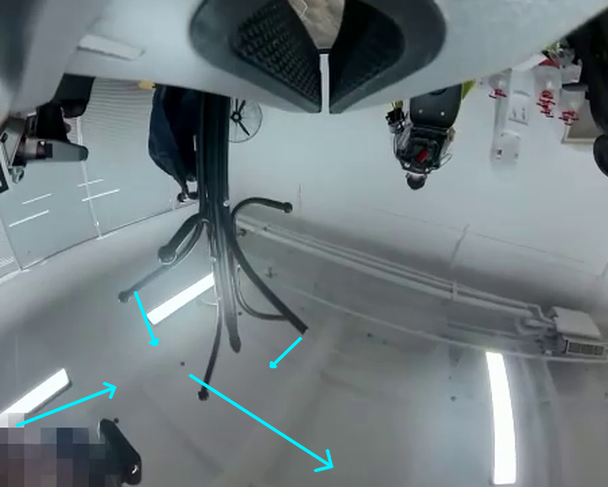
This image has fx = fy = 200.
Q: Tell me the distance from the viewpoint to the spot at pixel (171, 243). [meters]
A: 0.23
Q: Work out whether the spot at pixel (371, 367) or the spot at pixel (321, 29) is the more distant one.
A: spot at pixel (371, 367)
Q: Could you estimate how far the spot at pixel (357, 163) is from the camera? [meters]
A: 2.54
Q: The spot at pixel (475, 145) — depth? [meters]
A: 1.70
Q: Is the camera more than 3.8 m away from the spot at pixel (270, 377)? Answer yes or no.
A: No
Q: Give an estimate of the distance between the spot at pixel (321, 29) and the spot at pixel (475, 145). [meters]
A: 2.24
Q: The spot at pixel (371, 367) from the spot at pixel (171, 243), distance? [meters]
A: 2.98
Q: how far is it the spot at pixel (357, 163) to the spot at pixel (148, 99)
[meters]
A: 2.89
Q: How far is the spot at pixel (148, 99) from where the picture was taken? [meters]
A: 1.86
